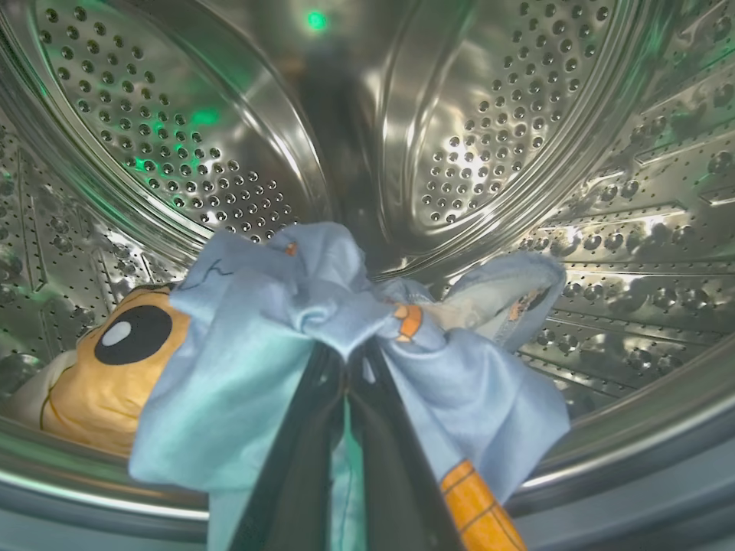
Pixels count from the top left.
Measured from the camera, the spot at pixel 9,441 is 124 millimetres away.
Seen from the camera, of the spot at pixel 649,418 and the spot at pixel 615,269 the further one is the spot at pixel 615,269.
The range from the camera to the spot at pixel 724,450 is 122 millimetres.
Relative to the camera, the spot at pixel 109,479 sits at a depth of 138 millimetres.
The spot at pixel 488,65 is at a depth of 312 millimetres.
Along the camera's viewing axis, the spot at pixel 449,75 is 310 millimetres out.
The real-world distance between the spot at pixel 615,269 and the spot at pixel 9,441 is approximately 359 millimetres.
